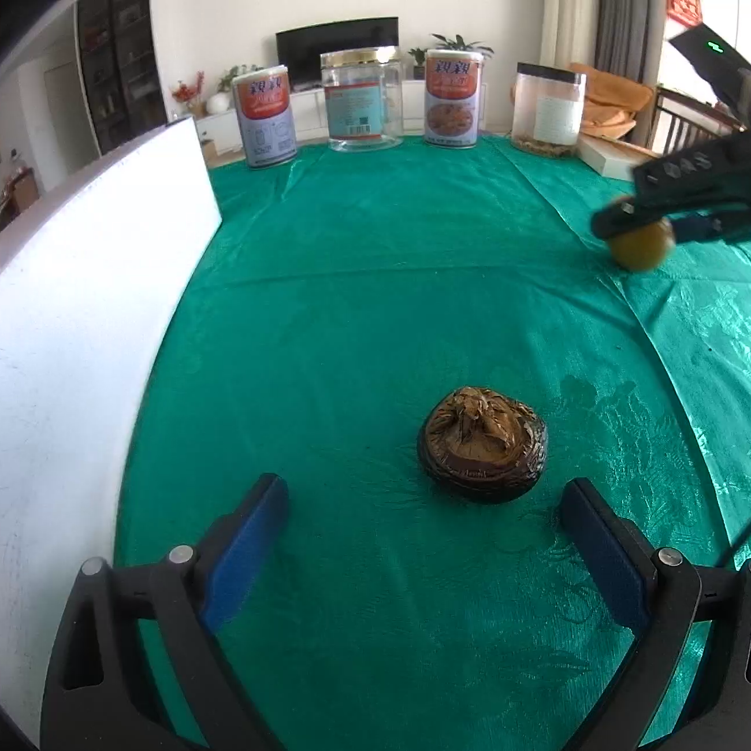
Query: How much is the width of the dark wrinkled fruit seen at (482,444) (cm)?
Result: 3.8
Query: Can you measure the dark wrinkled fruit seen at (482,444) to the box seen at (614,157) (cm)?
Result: 39.4
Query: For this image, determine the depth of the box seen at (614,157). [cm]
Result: 30.2
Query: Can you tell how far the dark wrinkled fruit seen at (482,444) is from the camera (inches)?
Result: 4.0
